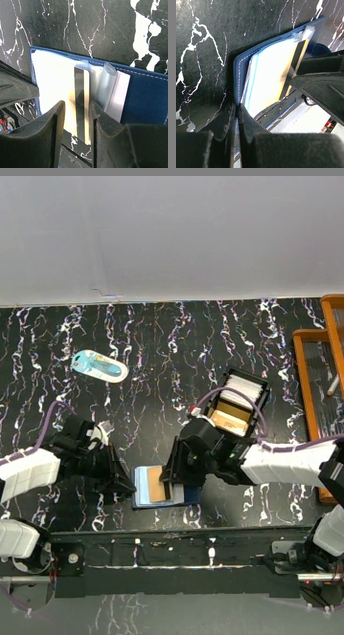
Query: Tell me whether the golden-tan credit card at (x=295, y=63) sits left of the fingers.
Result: No.
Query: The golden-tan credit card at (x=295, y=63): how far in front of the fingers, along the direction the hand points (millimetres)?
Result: 49 mm.
